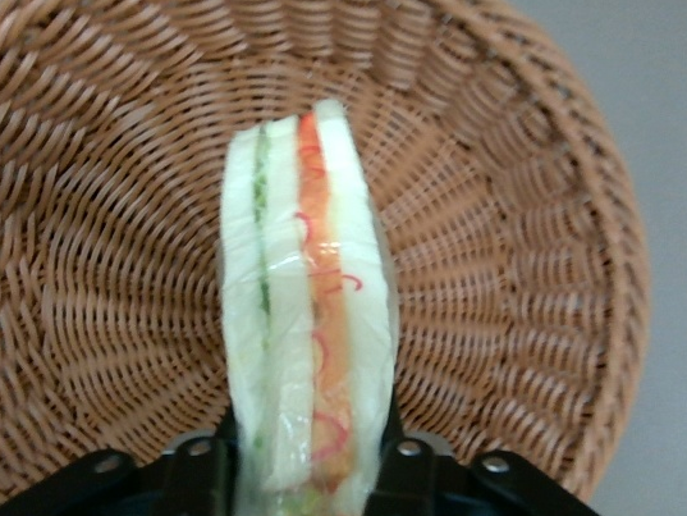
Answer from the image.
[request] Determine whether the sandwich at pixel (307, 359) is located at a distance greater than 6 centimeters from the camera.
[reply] Yes.
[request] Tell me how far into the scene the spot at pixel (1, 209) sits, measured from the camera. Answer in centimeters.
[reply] That's 20.9 centimeters.
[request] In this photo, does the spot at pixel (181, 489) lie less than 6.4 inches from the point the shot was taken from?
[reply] Yes.
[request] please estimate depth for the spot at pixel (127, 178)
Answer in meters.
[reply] Close to 0.220 meters.
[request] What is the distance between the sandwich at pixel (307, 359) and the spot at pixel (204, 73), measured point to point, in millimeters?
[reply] Somewhere around 144 millimeters.
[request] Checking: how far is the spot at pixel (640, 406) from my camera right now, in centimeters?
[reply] It's about 25.8 centimeters away.
